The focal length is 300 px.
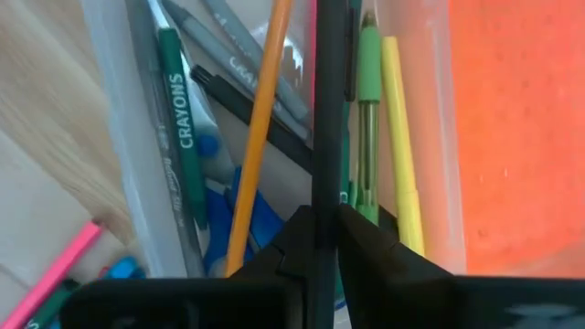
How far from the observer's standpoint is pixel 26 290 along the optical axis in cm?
13.9

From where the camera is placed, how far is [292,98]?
138 millimetres

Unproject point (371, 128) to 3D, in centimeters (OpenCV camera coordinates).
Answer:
(3.8, -1.8, 14.4)

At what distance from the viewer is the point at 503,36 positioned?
0.545 ft

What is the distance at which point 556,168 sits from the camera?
186 millimetres

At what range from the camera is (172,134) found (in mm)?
129

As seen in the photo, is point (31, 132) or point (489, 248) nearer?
point (31, 132)

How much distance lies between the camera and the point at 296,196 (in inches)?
6.02

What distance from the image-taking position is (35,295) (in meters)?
0.14

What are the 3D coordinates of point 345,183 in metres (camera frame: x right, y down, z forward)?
(0.025, 0.008, 0.139)

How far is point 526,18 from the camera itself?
0.17m

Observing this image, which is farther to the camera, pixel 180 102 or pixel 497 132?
pixel 497 132

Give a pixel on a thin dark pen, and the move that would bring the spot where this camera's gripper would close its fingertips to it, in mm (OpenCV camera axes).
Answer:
(327, 110), offset (1, -37, -10)

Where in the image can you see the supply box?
[142, 183]

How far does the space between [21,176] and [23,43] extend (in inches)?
2.28

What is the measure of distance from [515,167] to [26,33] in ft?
0.86

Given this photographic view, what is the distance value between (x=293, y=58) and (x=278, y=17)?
0.02 m

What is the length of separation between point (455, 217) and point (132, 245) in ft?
0.51
